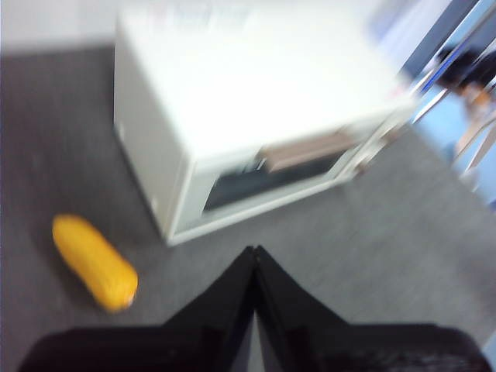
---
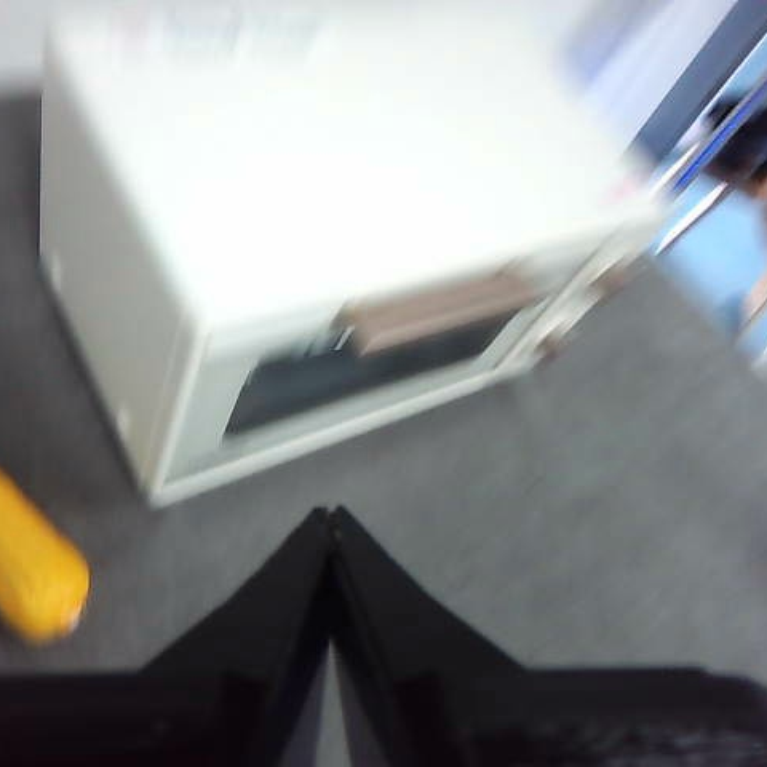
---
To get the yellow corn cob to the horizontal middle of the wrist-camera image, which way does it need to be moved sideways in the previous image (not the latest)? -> Right.
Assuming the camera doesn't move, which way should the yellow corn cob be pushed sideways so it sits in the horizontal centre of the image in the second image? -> Right.
